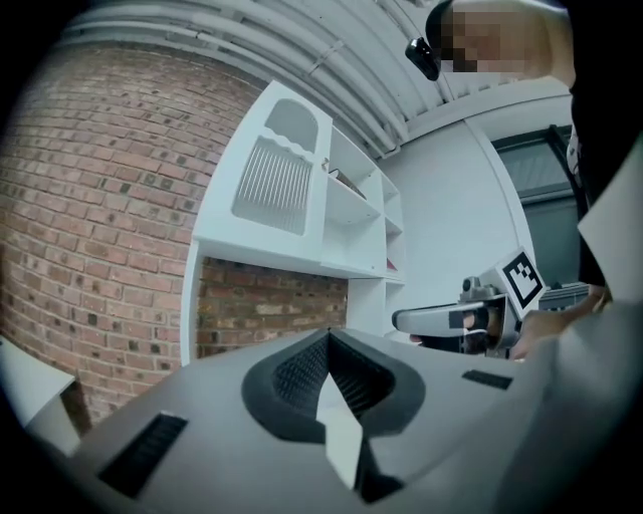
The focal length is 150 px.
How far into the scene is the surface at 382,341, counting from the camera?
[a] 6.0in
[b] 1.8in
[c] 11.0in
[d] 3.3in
d

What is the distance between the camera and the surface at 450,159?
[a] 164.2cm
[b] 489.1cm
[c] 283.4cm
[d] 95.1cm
d

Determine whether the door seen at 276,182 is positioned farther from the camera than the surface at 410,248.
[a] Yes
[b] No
b

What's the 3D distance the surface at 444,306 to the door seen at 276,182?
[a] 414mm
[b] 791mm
a

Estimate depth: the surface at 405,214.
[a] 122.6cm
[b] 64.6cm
a

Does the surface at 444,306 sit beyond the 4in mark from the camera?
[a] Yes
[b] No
a

